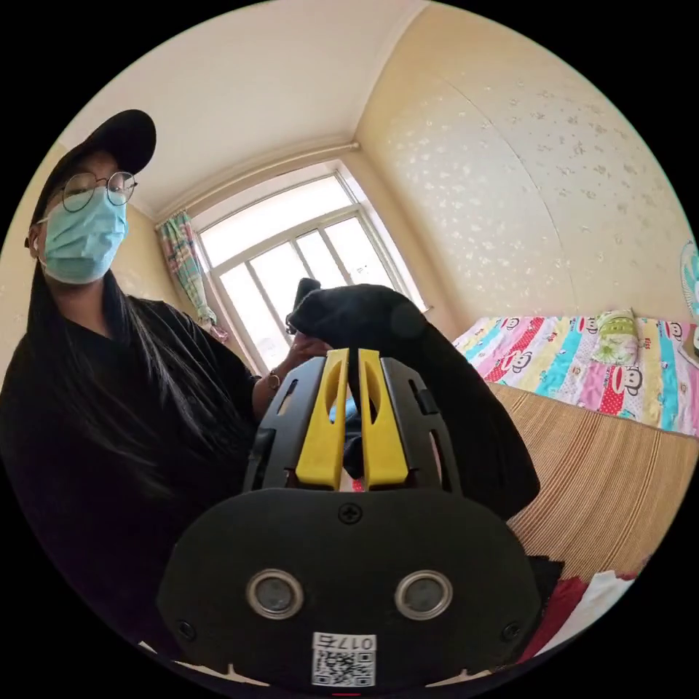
Query: In this picture, how far from the camera is point (414, 409)?
Result: Roughly 0.08 metres.
Query: Work out how far point (330, 253) is from point (414, 409).
Result: My estimate is 2.15 metres.
Query: Find the distance between point (240, 271) and the camera.
Result: About 1.78 metres.
Query: Give the depth of point (235, 292) relative to the camera.
Result: 1.78 metres from the camera.
Query: What's the distance from my viewpoint to point (205, 239)?
Result: I'd estimate 1.69 metres.
Query: Distance between point (253, 269) and point (240, 271) please
Result: Around 0.14 metres, point to point.
Query: What's the depth to point (330, 253)?
Result: It's about 1.93 metres away.
